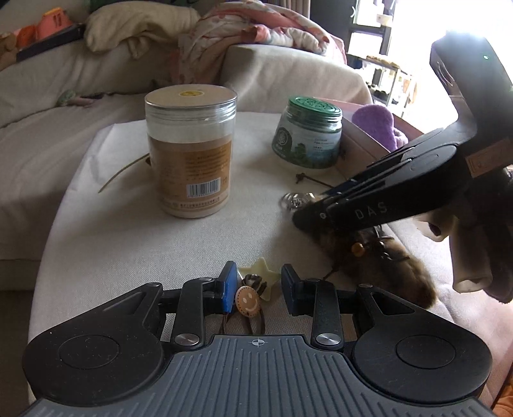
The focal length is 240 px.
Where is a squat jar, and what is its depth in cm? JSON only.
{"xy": [308, 133], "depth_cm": 24.6}
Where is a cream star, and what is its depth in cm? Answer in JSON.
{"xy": [261, 273], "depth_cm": 16.0}
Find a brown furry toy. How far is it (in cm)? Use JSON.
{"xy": [385, 266], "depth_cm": 14.8}
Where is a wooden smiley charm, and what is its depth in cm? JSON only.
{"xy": [247, 300], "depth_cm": 13.6}
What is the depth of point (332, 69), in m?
0.394
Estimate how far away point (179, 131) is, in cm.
15.2
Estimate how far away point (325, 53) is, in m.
0.502
